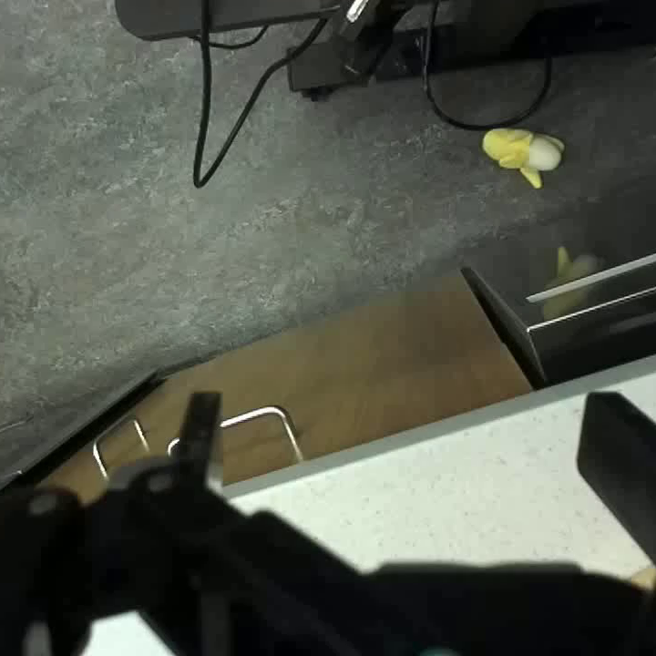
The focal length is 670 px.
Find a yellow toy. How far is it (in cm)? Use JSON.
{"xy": [524, 151], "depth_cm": 110.5}
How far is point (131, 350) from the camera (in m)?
1.358
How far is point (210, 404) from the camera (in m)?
0.145
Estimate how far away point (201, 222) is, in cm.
127.7
